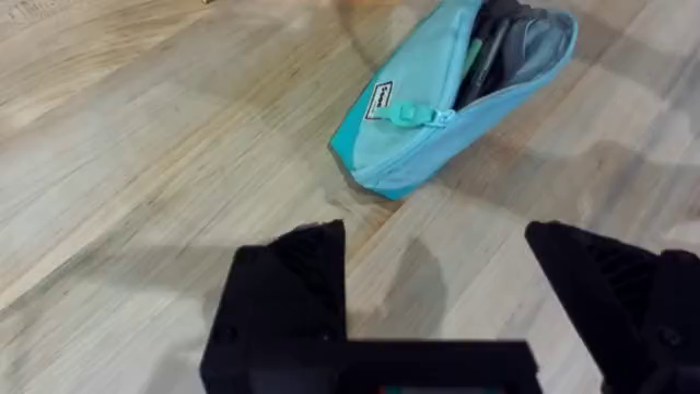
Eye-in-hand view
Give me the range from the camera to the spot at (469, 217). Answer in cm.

I'd say 35.9cm.

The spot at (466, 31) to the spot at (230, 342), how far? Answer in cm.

Just about 25.4cm.

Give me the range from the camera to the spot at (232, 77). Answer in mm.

I'd estimate 324mm.

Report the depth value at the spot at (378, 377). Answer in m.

It's 0.085m away.

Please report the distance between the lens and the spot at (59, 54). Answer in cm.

Approximately 29.1cm.

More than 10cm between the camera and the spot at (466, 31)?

yes

